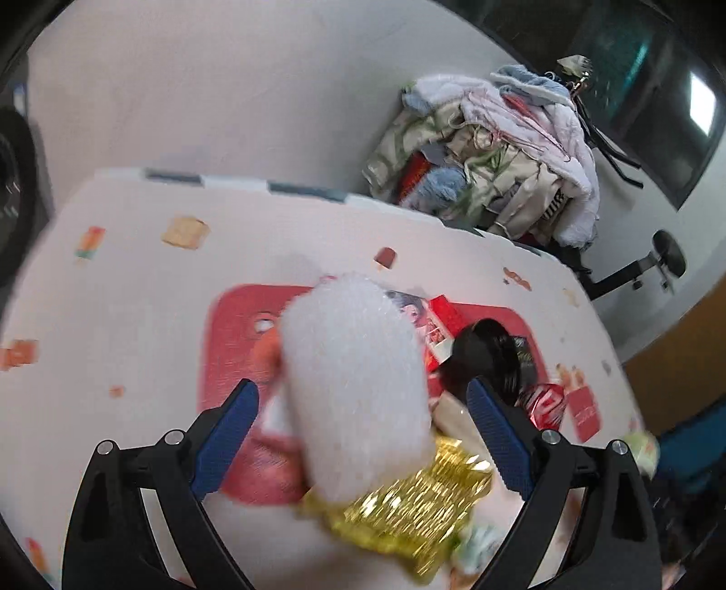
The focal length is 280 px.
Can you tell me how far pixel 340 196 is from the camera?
366 mm

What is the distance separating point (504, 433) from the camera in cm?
7.6

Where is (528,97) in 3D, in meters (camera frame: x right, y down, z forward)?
(0.590, -0.718, 0.649)

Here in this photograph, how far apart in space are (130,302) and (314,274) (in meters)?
0.176

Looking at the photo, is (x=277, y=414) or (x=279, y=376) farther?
(x=279, y=376)

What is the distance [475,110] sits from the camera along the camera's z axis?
669mm

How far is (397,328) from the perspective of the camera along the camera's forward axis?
14.4 cm

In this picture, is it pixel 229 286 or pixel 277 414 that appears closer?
pixel 277 414

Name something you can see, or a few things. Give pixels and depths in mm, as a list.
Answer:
- white foam sleeve [359, 345]: 137 mm

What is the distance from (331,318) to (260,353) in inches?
3.43

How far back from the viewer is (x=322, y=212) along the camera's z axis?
329mm

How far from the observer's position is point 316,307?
154mm

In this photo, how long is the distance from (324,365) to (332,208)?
0.258 m

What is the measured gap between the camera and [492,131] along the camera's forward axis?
0.661 metres

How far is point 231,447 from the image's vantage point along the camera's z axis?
0.266ft

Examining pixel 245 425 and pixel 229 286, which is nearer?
pixel 245 425

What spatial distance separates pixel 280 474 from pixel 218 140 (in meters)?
0.961

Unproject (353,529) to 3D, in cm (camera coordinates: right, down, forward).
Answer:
(-0.5, 13.9, 12.9)
